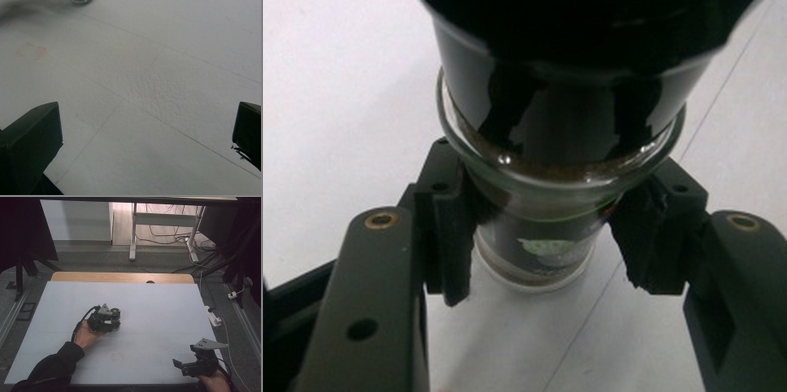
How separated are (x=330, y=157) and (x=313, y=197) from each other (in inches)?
0.71

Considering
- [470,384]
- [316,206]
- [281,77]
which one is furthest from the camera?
[281,77]

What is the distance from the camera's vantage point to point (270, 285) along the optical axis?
5.02 inches

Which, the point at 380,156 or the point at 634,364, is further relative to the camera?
the point at 380,156

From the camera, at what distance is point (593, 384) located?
117 millimetres

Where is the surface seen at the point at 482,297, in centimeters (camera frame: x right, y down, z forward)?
(-1.5, 3.5, 12.8)

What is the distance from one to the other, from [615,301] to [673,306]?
0.066 feet

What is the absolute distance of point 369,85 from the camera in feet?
0.546

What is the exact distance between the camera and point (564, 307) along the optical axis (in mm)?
127

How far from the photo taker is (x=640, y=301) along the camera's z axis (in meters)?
0.129

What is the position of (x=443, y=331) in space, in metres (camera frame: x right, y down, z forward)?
(-0.027, 0.045, 0.123)

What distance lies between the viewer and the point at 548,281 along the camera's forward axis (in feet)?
0.342

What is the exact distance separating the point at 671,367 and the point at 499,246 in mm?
77

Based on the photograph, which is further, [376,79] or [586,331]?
[376,79]

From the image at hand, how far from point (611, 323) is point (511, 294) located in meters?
0.036

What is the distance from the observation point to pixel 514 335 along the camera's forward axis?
0.403ft

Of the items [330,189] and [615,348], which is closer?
[615,348]

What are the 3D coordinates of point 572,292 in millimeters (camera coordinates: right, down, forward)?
(17, 34, 130)

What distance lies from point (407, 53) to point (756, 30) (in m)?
0.175

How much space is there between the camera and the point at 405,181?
14.7 cm

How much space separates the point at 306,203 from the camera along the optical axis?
0.141 m

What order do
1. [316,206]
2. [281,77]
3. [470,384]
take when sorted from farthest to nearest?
[281,77] > [316,206] > [470,384]

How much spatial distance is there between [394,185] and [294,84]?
0.073 m
